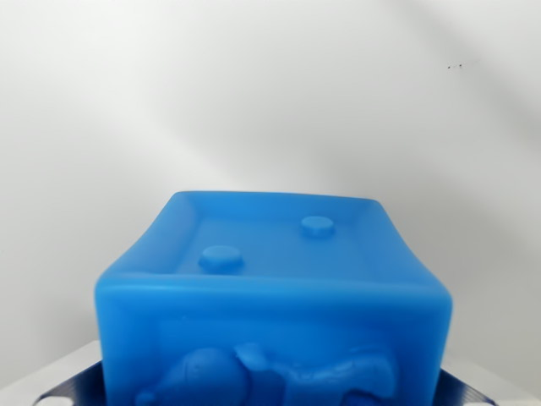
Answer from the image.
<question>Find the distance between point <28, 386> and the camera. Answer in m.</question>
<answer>0.08 m</answer>
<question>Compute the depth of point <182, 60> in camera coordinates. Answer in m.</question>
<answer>0.10 m</answer>
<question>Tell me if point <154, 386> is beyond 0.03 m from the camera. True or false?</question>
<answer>True</answer>
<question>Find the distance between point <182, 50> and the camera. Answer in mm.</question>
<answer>103 mm</answer>
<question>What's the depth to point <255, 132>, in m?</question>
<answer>0.11 m</answer>
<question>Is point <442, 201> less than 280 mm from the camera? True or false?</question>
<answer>True</answer>
